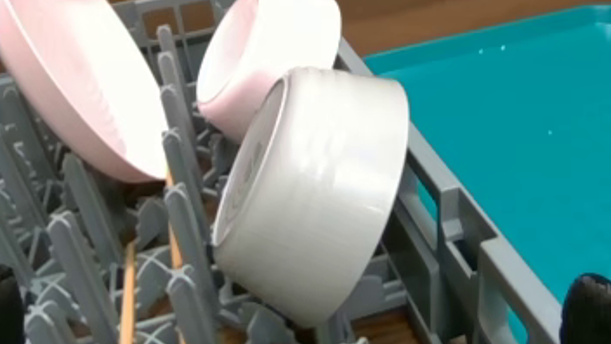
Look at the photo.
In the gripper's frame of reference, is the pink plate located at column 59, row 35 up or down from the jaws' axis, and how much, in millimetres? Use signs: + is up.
-53
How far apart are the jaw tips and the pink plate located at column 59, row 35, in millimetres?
320
